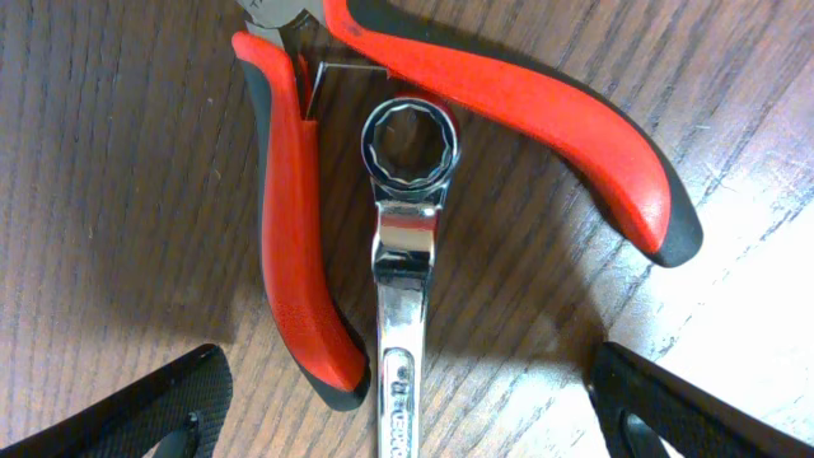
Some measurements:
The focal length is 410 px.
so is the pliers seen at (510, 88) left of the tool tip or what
no
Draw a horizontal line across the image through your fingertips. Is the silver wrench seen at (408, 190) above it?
yes
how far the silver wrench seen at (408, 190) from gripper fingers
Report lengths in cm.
approx 4.4 cm
